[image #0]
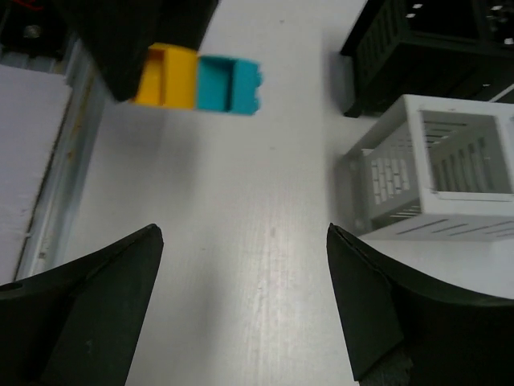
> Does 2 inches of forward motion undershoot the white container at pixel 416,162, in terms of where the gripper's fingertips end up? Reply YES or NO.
YES.
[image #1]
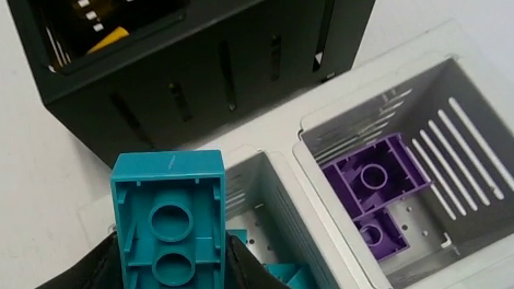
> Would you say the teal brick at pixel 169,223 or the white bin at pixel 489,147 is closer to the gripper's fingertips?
The teal brick.
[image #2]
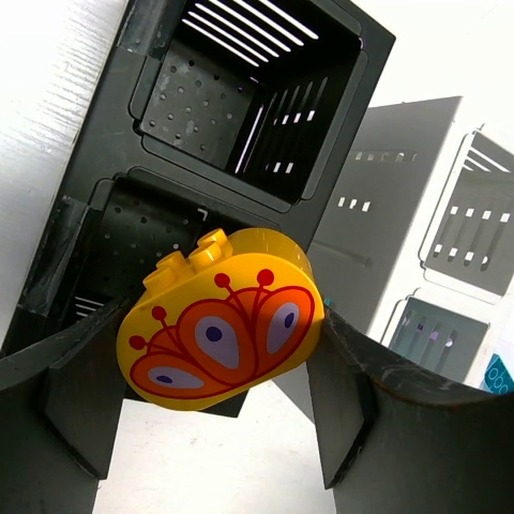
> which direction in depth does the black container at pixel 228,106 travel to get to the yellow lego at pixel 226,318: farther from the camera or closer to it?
Closer.
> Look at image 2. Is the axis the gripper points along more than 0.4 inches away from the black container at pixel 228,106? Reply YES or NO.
YES.
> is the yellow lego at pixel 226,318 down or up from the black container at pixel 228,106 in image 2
Down.
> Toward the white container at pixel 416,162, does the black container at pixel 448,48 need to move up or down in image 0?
Down.
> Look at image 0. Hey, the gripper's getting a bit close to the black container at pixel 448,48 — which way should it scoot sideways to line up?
Right.
